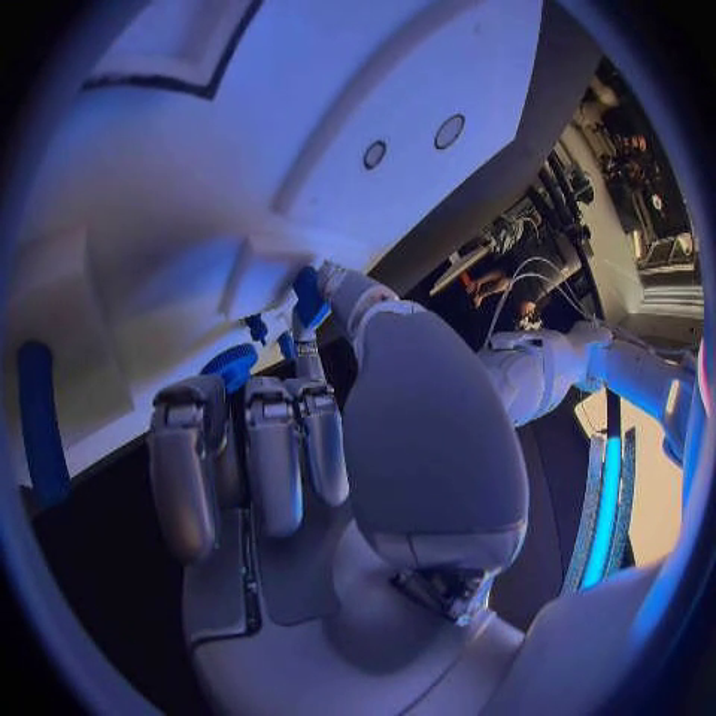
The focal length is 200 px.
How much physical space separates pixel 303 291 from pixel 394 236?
105mm

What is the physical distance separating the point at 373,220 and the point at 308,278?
0.06 m

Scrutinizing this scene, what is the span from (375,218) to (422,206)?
60 millimetres

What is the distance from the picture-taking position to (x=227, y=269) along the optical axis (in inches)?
3.35

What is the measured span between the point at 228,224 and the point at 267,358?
0.21 metres

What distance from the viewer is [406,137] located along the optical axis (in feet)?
0.23

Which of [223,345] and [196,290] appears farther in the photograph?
[223,345]

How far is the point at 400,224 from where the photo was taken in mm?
158

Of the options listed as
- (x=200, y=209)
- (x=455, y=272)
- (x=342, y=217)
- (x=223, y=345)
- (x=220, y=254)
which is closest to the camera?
(x=200, y=209)

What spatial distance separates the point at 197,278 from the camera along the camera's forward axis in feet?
0.24

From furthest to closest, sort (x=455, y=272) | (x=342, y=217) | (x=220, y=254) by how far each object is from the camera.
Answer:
(x=455, y=272)
(x=342, y=217)
(x=220, y=254)

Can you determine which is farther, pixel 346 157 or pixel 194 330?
pixel 194 330

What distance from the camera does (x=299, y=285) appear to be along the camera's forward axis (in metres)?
0.12

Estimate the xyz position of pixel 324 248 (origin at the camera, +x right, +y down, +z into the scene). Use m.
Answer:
(-0.018, -0.056, 0.120)

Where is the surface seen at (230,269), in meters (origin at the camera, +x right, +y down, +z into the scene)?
(-0.061, -0.036, 0.087)

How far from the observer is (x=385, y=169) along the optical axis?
8.4 centimetres

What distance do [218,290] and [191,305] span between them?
0.052 ft

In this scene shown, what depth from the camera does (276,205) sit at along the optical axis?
0.241 ft

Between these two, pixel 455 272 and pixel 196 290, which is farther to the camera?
pixel 455 272

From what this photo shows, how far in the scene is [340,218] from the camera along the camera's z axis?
4.02 inches

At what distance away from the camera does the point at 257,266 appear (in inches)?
3.58

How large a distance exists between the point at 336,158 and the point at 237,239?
50 mm

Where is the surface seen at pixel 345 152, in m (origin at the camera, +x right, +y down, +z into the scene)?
(-0.003, -0.065, 0.064)
